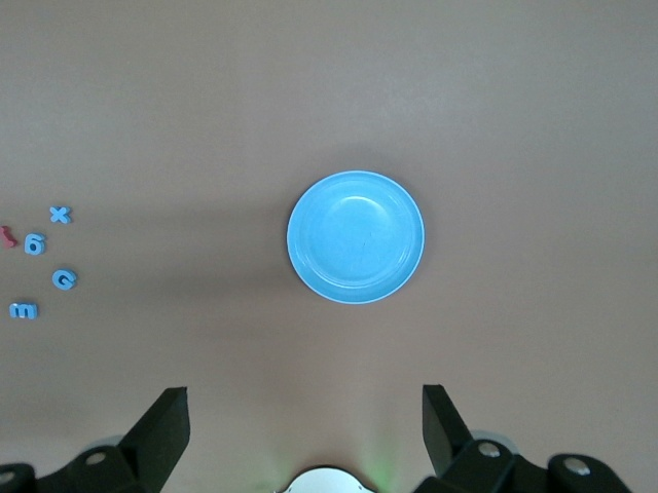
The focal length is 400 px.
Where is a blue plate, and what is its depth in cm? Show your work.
Pixel: (355, 226)
Endpoints: (287, 237), (424, 237)
Apparent size = 424 − 287 = 137 px
True size ≈ 19.7 cm
Distance = focal length × true size ÷ apparent size = 400 × 19.7 ÷ 137 = 57.5 cm
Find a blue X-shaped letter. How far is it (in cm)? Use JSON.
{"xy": [60, 213], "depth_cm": 58.4}
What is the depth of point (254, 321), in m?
0.63
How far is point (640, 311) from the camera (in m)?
0.62
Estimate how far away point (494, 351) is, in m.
0.64
